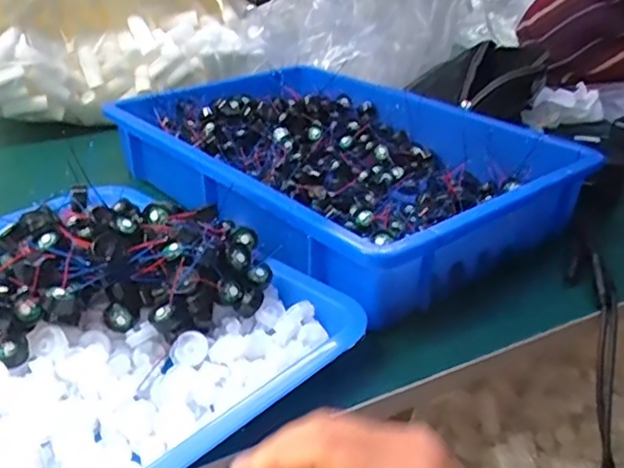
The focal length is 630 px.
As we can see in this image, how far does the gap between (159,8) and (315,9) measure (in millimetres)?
216

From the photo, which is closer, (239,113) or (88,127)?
(239,113)

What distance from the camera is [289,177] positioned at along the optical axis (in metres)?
0.61

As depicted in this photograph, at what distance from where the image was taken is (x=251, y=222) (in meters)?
0.51

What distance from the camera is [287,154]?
2.141ft

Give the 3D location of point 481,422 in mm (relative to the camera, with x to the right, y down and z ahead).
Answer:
(177, 197, 658)

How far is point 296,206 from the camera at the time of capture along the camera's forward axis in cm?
45.3

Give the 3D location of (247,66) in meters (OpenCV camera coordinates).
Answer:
(-0.081, -0.210, 0.794)

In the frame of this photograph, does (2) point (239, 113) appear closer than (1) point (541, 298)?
No

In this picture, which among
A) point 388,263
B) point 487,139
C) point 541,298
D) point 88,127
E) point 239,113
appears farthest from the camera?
point 88,127

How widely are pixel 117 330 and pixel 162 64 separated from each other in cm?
45.4

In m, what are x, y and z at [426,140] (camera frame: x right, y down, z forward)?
(0.121, -0.099, 0.666)

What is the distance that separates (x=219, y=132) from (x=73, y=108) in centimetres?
22.9

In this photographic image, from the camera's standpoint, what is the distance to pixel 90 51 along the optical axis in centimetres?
76.2

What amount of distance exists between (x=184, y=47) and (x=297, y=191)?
303mm

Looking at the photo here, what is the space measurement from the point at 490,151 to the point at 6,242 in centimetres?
41.7

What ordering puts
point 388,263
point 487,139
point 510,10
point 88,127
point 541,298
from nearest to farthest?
point 388,263
point 541,298
point 487,139
point 88,127
point 510,10

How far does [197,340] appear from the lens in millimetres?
400

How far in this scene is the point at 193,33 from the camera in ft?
2.54

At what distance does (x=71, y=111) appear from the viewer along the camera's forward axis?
77.0 cm

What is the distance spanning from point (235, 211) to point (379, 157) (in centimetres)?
20.2

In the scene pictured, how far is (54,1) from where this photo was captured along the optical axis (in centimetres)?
75.8
